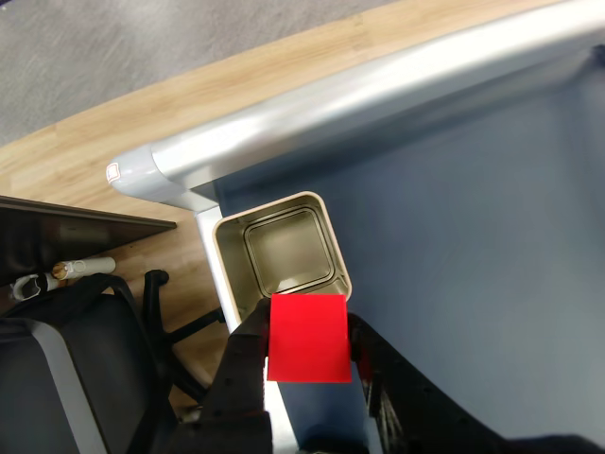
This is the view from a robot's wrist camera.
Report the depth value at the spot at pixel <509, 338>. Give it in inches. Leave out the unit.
9.6
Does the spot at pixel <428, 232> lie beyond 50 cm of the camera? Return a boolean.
false
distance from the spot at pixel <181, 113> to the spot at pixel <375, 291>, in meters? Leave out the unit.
0.963
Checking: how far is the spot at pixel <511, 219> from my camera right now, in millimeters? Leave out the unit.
229
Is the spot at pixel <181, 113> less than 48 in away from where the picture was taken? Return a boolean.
true
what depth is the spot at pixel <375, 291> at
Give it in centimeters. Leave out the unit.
23.5
